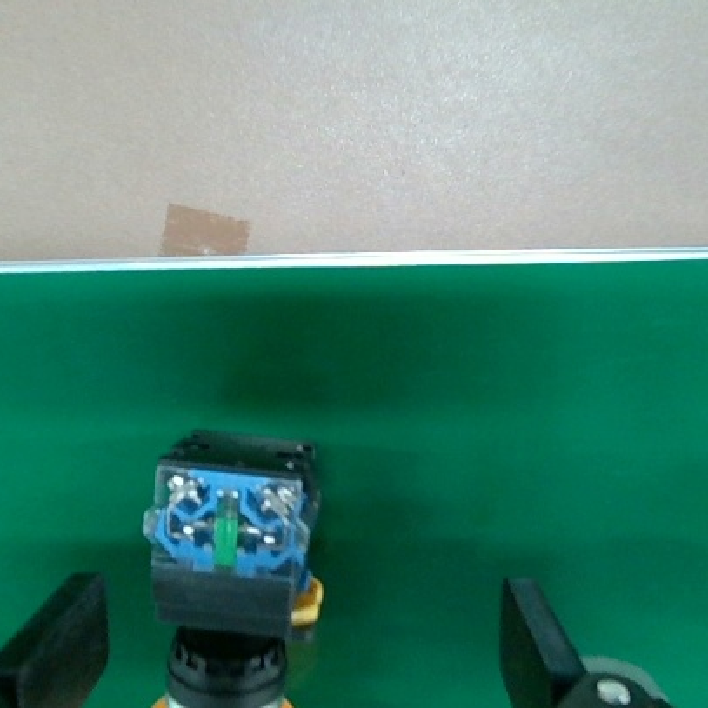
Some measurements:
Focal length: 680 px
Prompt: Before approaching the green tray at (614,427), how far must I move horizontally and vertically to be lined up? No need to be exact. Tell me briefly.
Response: Slide 74 millimeters right and 41 millimeters up.

